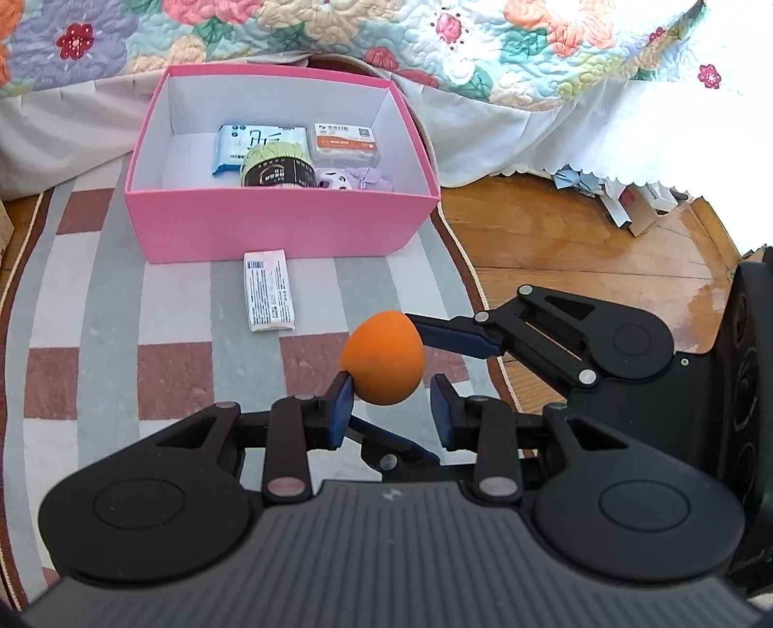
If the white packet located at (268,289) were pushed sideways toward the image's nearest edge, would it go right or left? left
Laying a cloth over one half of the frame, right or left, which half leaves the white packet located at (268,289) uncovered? right
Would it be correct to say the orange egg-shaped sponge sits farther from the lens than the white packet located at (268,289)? no
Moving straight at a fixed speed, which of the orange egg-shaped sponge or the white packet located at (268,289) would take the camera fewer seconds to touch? the orange egg-shaped sponge
